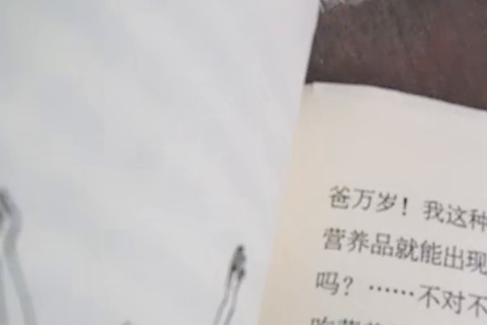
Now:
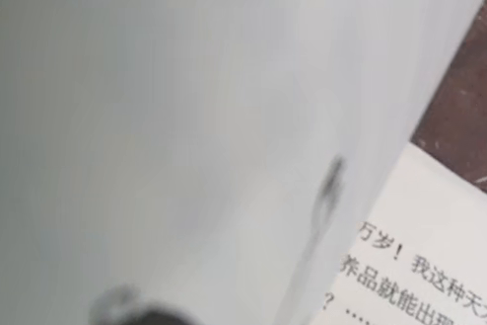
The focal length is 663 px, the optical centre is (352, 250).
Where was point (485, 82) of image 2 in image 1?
out of view
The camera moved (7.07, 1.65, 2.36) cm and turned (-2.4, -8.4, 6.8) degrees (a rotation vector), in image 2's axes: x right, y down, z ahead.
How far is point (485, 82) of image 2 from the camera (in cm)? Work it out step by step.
In image 1: out of view, so can't triangulate
Depth ≈ 17.3 cm
